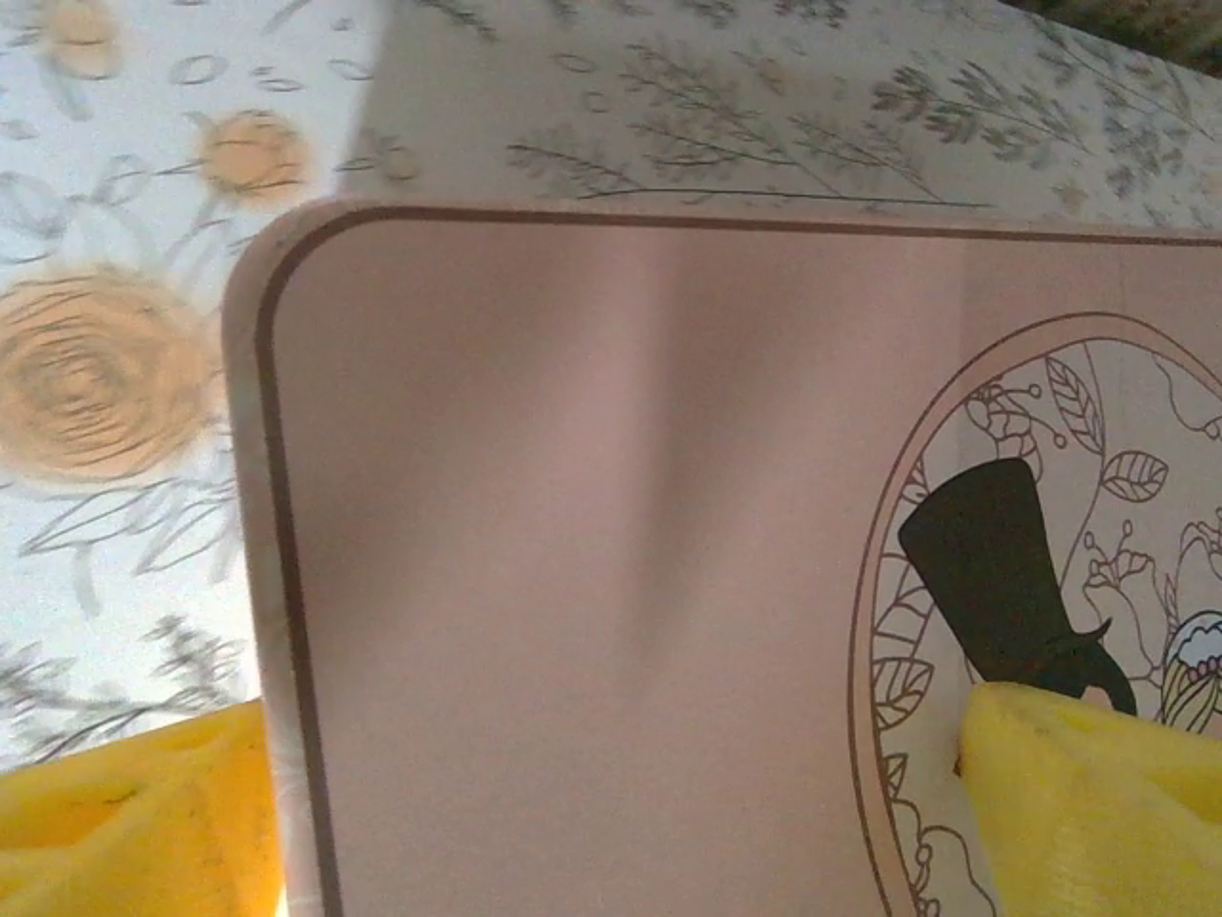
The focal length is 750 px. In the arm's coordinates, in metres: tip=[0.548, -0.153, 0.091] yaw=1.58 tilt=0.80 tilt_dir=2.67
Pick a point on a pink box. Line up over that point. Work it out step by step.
Pink box: pixel (571, 574)
Spot straight below the gripper: (631, 732)
Gap right in the picture ≈ -0.016 m
Gap up in the picture ≈ 0.018 m
Picture right, in the arm's axes = (cos(yaw), sin(yaw)) = (cos(1.58), sin(1.58)) = (-0.009, 1.000)
Picture up, in the arm's axes = (-sin(yaw), cos(yaw)) = (-1.000, -0.009)
Move = gap right × picture right + gap up × picture up = -0.016 × (-0.009, 1.000) + 0.018 × (-1.000, -0.009) = (-0.018, -0.016) m
Target = tip + move = (0.548, -0.153) + (-0.018, -0.016) = (0.530, -0.169) m
Distance to move = √((-0.018)² + (-0.016)²) = 0.024 m
Already lined up (within 0.02 m)? 0.024 ≥ 0.02, so no
